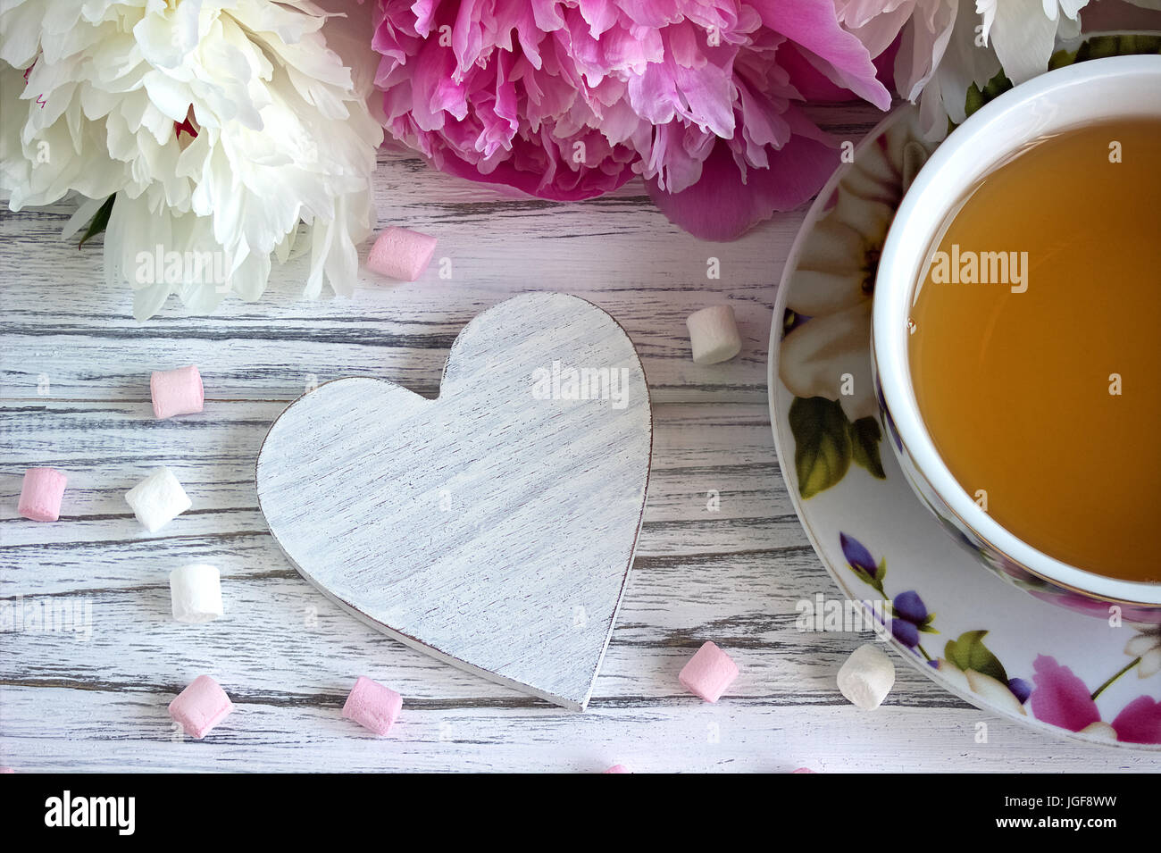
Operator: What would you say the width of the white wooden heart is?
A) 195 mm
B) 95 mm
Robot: B)
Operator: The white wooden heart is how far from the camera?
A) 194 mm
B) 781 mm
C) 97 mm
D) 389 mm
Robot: D)
